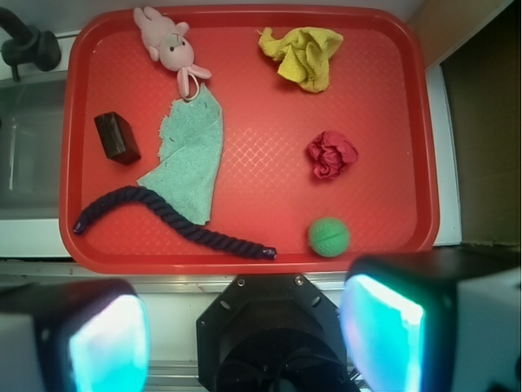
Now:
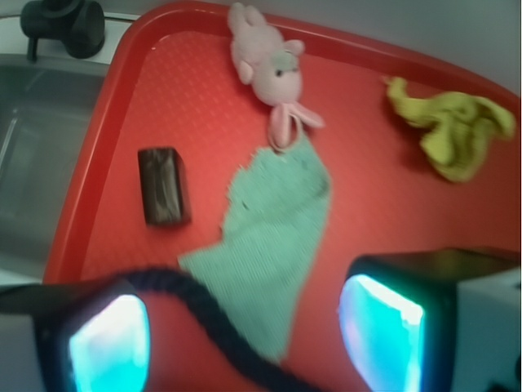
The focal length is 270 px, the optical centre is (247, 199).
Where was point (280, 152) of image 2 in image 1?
[188, 100]
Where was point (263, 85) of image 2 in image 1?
[165, 59]
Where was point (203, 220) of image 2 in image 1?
[148, 155]
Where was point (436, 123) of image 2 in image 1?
[284, 55]
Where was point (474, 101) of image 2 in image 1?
[301, 32]
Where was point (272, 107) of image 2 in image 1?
[176, 72]
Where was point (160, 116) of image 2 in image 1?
[107, 96]
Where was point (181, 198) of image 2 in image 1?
[125, 140]
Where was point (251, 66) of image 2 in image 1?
[156, 48]
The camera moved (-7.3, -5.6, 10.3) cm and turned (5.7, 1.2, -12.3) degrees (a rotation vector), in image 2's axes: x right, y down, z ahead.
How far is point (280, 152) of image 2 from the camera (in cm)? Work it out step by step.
In image 1: (188, 100)
Lens distortion: small
Without the rotation = (188, 100) rotated by (-5.7, -1.2, 12.3) degrees = (203, 119)
Parallax in x = 203 - 280 = -77 px
Pixels from centre = 203 - 247 = -44 px
Depth = (focal length × move right - pixels from centre × move ahead) / parallax = (270 × (-7.3) - (-44) × 10.3) / (-77) = (-1971 - (-453.2)) / (-77) = -1517.8 / (-77) = 19.7 cm
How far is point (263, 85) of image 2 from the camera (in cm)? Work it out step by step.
In image 1: (165, 59)
Lens distortion: small
Without the rotation = (165, 59) rotated by (-5.7, -1.2, 12.3) degrees = (191, 77)
Parallax in x = 191 - 263 = -72 px
Pixels from centre = 191 - 247 = -56 px
Depth = (focal length × move right - pixels from centre × move ahead) / parallax = (270 × (-7.3) - (-56) × 10.3) / (-72) = (-1971 - (-576.8)) / (-72) = -1394.2 / (-72) = 19.4 cm
